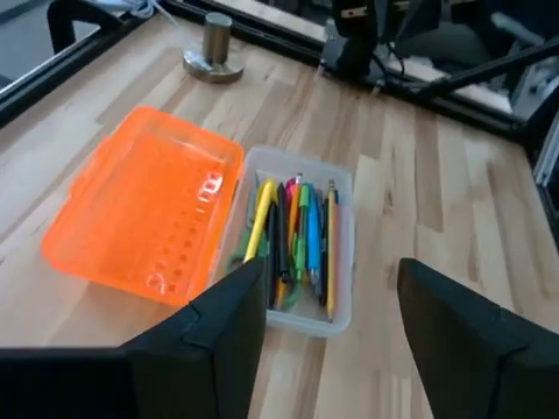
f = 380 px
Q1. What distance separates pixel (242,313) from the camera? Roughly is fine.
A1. about 76 millimeters

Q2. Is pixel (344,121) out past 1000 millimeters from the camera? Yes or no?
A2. no

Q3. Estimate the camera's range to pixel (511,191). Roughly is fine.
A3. about 591 millimeters

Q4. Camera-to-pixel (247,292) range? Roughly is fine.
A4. about 82 millimeters

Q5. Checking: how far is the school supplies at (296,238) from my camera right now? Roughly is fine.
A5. about 403 millimeters

